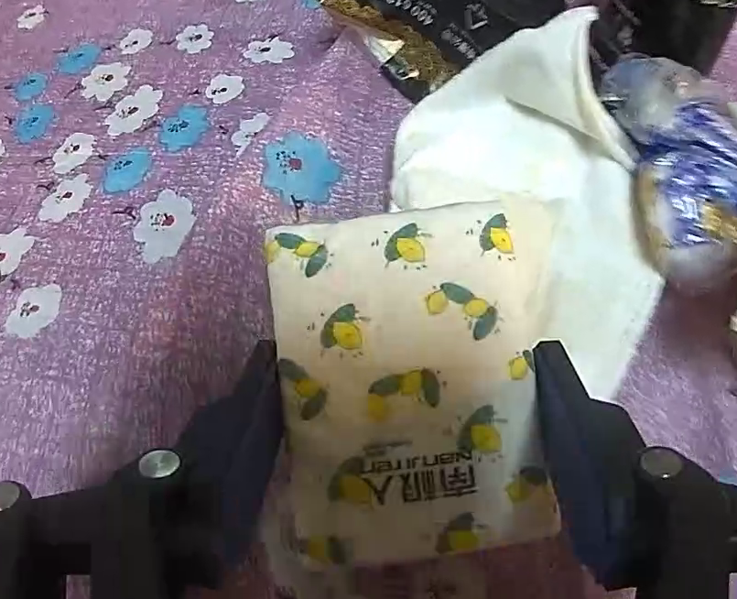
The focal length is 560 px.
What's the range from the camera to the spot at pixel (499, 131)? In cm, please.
approximately 16.2 cm

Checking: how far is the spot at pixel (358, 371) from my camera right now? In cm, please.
approximately 10.9 cm

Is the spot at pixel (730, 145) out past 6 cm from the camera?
yes

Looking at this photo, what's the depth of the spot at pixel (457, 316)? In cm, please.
approximately 11.0 cm

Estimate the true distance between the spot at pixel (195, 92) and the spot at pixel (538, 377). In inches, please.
approximately 6.7 in

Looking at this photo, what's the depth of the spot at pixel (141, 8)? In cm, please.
approximately 23.7 cm

